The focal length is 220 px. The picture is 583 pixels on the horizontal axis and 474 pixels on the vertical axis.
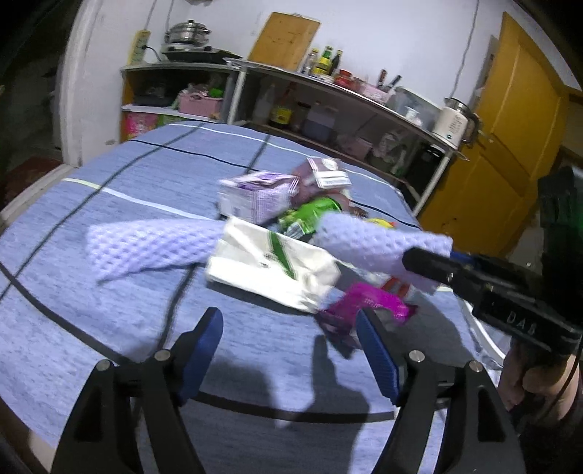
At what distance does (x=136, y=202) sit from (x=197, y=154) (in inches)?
6.43

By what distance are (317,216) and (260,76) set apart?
1.170 m

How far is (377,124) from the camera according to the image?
3.710ft

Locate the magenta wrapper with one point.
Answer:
(364,303)

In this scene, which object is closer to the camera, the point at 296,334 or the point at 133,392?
the point at 133,392

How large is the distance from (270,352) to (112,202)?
0.712 ft

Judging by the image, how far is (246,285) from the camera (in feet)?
0.486

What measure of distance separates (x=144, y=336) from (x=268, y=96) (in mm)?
1259

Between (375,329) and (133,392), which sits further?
(375,329)

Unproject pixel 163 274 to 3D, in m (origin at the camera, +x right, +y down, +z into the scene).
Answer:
(-0.092, 0.017, 0.147)

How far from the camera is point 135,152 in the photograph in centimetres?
26.8

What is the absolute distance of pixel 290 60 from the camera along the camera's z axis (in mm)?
916

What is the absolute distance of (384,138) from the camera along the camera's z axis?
98.5 centimetres

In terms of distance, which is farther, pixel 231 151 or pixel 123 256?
pixel 231 151

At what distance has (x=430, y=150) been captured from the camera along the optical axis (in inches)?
43.68

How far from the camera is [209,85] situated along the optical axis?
0.793 meters

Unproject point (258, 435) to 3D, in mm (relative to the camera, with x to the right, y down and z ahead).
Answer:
(-16, 102, 92)

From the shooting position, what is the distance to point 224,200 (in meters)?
0.209
